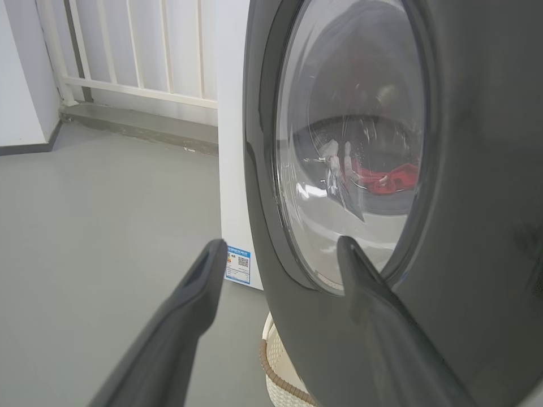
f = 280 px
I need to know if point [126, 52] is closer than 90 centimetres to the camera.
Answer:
No.
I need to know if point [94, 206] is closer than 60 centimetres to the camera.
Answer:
No.
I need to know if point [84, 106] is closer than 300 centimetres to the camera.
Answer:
Yes.
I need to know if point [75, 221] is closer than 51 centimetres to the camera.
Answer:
No.
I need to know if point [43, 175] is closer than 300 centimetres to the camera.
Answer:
Yes.
